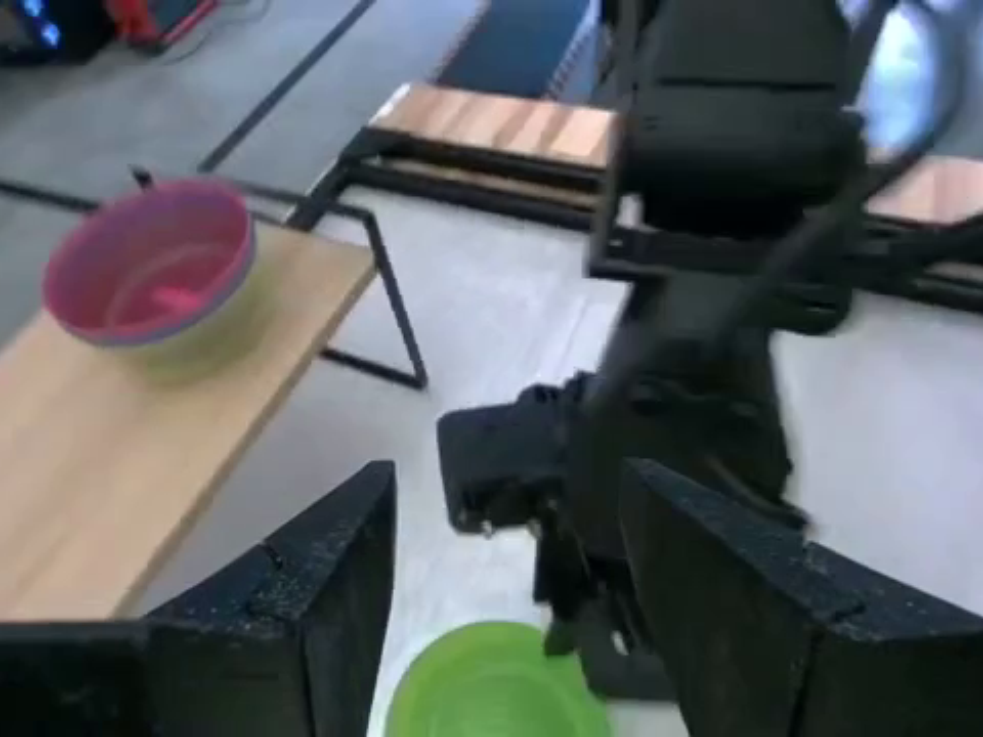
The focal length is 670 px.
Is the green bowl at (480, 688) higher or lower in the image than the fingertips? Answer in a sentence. In the image, the green bowl at (480, 688) appears lower than the fingertips.
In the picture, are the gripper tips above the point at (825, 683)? Yes.
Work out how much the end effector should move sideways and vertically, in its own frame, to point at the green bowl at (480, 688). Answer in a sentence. Shift 0.8 cm to the right and 25.5 cm down.
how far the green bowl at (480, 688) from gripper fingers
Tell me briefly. About 33.0 cm from the green bowl.
